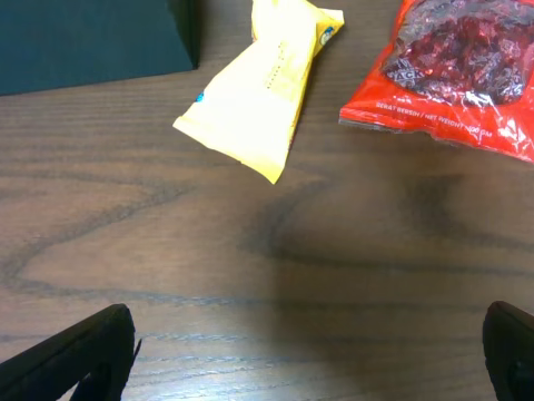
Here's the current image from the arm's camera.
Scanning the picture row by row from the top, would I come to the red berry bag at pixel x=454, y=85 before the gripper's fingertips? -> yes
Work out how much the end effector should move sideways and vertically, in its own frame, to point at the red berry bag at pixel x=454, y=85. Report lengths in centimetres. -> 8.2 centimeters to the right, then 4.6 centimeters up
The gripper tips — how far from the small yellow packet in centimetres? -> 14.2 centimeters
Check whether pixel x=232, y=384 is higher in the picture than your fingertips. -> no
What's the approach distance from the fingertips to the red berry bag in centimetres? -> 13.4 centimeters
